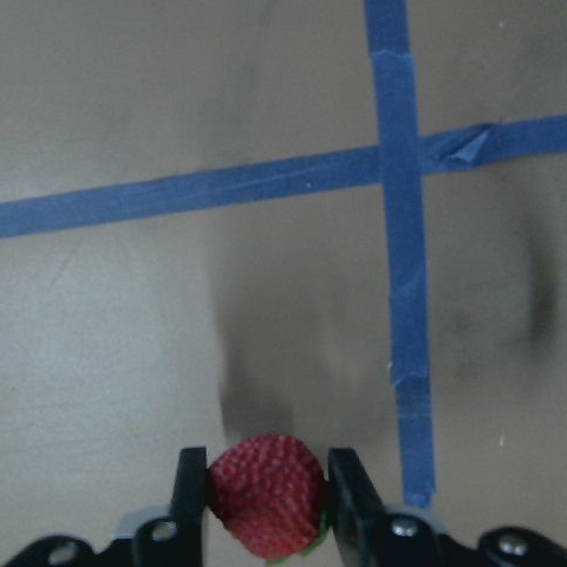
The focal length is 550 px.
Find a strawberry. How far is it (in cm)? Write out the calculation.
Location: (265, 484)
Edges: (234, 447), (311, 543)
Apparent span = √((311 − 234)² + (543 − 447)²) = 123 px
Physical span ≈ 3.1 cm
Depth = focal length × physical span / apparent span = 550 × 3.1 / 123 = 13.9 cm
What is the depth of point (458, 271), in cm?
15.0
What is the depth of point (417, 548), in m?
0.105
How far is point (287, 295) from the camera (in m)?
0.156
